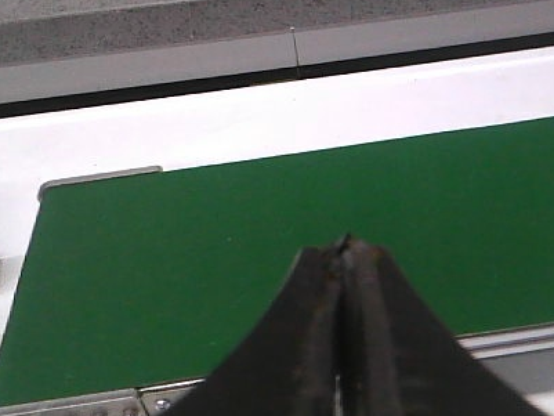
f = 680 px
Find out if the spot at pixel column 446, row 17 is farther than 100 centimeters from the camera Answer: no
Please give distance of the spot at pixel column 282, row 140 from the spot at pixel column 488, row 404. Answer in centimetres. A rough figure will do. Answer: 49
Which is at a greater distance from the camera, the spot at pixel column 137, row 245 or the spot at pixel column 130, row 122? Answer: spot at pixel column 130, row 122
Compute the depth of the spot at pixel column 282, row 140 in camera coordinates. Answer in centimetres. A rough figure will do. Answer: 55
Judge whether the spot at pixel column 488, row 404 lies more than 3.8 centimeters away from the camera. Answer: yes
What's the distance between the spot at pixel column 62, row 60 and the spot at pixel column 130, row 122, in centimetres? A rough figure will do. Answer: 7
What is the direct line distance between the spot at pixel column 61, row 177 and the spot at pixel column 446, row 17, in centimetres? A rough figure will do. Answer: 35
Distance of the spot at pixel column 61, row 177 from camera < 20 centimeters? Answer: no
